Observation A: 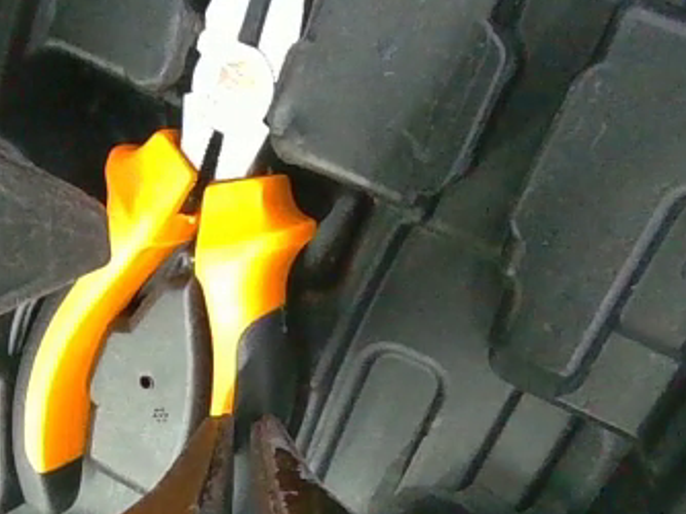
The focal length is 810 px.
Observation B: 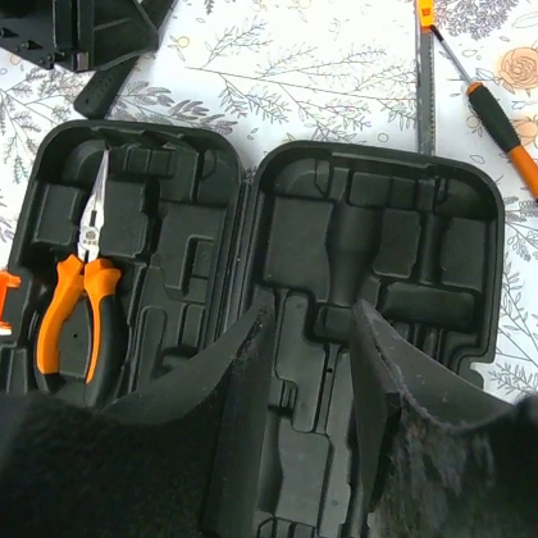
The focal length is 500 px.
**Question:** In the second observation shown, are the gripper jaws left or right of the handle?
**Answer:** right

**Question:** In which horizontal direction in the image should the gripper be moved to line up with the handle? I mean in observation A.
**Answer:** left

